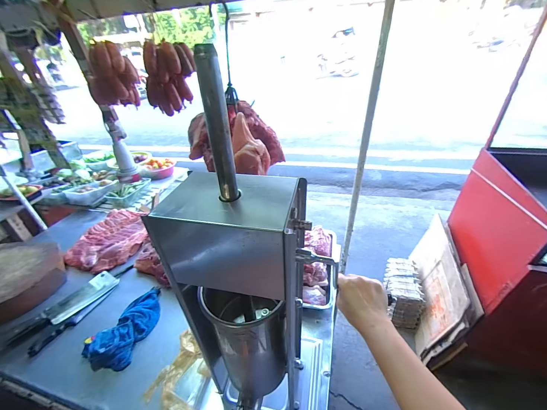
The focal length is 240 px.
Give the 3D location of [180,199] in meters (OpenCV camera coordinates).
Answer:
(-0.125, -0.007, 0.324)

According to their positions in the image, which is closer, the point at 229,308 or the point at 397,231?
the point at 229,308

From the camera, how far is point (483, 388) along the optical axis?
1.144 meters

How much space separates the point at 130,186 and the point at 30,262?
1.894 ft

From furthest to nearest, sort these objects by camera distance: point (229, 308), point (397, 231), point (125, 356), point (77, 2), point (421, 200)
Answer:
point (421, 200) → point (397, 231) → point (125, 356) → point (77, 2) → point (229, 308)

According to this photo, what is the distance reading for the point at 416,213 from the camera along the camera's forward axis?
2.285m

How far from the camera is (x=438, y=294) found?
4.116 feet

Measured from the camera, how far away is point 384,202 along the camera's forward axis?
2460 millimetres

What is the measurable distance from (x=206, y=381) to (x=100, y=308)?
51.6cm

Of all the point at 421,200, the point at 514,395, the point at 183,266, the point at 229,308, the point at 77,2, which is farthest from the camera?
the point at 421,200

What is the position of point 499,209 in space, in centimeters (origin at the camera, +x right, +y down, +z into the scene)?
(96.6, 1.8, 102.9)

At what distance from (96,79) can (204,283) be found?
618 millimetres

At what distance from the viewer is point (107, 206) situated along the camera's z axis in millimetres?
1424

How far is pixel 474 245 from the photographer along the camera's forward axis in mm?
1177

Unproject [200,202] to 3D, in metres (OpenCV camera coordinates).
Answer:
(-0.101, -0.004, 0.333)

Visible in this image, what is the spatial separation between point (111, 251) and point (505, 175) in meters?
1.714

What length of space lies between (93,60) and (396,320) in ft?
5.844

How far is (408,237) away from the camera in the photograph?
209.7 centimetres

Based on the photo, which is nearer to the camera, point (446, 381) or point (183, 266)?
point (183, 266)

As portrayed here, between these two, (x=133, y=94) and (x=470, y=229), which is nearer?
(x=133, y=94)

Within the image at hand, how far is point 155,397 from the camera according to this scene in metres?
0.648

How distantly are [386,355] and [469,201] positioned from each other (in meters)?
1.193

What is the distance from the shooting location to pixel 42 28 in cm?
64.7
